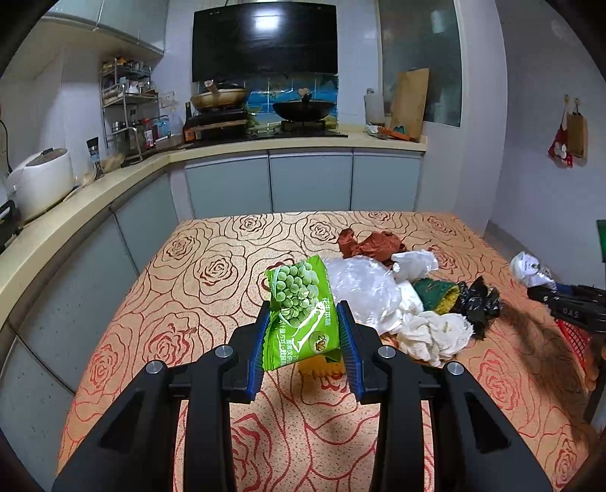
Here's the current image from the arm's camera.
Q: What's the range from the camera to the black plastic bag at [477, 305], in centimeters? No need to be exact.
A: 20 centimeters
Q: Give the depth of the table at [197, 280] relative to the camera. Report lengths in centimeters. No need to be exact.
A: 30 centimeters
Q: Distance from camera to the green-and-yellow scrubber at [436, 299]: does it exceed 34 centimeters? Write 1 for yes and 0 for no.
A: 0
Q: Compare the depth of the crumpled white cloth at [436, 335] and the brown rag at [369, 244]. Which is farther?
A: the brown rag
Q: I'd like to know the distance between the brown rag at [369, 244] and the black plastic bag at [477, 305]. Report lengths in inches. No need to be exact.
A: 6 inches
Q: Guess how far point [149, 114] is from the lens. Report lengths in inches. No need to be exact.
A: 39 inches
